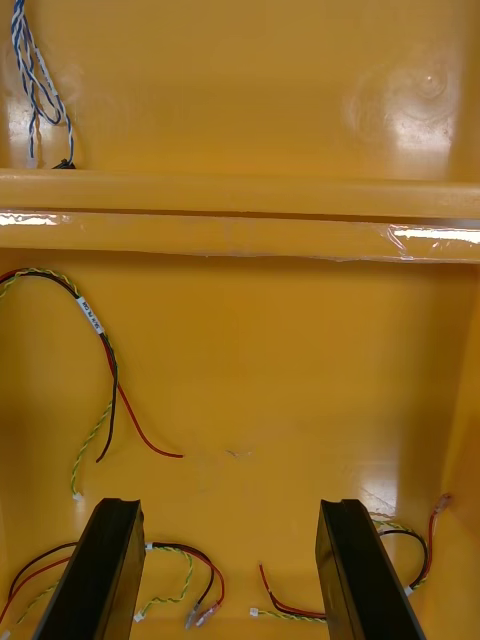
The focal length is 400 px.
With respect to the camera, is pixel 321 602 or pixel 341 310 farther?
pixel 321 602

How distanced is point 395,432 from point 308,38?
23.9 centimetres

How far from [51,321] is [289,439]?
0.166 metres

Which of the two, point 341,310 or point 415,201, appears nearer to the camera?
point 415,201

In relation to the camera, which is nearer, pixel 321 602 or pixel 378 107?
pixel 378 107

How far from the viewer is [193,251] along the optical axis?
16.6 cm

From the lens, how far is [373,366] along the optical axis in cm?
24.9

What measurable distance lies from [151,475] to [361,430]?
0.141 meters

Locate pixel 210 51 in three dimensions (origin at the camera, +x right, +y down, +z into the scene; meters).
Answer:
(-0.011, -0.140, 0.204)

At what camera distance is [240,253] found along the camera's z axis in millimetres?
167

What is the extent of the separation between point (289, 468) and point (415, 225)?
0.569ft

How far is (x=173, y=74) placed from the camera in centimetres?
20.6

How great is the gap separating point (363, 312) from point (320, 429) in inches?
3.18

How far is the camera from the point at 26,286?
9.04 inches

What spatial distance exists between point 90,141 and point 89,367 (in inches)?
5.11

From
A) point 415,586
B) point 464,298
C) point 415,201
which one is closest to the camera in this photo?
point 415,201

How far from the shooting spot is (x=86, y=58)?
0.203 meters

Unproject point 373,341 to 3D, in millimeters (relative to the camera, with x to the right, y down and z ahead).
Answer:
(88, 14, 245)

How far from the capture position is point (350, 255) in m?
0.168

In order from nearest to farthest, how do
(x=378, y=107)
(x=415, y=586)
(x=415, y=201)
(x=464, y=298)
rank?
1. (x=415, y=201)
2. (x=378, y=107)
3. (x=464, y=298)
4. (x=415, y=586)

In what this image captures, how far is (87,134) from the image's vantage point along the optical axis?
0.694 ft

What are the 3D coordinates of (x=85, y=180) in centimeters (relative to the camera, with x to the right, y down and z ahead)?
(-5.9, -5.6, 15.8)

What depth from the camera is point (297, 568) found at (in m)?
0.280
